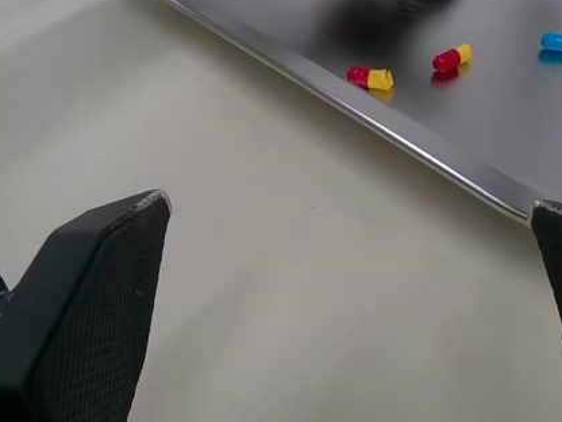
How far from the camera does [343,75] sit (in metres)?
0.225

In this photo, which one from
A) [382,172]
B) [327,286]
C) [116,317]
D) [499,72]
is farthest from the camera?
[499,72]

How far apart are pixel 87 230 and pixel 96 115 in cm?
17.5

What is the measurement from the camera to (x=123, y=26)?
28.4 centimetres

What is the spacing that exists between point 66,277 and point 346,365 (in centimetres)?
9.6

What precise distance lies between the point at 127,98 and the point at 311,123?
0.089 meters

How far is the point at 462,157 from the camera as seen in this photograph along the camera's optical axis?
0.153m

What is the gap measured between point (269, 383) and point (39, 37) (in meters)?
0.242

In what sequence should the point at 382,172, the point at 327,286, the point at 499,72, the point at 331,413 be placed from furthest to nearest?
1. the point at 499,72
2. the point at 382,172
3. the point at 327,286
4. the point at 331,413

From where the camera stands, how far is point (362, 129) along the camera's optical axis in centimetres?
20.2

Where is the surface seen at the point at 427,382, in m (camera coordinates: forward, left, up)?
(0.137, -0.038, -0.044)

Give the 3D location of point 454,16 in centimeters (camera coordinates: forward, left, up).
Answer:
(24.1, -8.3, 9.2)

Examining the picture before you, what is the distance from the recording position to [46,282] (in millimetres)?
67

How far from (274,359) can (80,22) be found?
9.21 inches

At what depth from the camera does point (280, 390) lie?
0.475 ft

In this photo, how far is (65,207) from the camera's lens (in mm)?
203

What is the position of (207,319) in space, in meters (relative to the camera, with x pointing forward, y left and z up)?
(0.162, 0.022, -0.032)

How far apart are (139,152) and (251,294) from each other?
0.085m

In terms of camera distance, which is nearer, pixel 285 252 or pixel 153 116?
pixel 285 252

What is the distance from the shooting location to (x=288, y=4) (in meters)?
0.268

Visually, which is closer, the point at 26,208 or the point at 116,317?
the point at 116,317

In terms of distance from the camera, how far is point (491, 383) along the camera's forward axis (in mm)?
131

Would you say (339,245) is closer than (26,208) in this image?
Yes
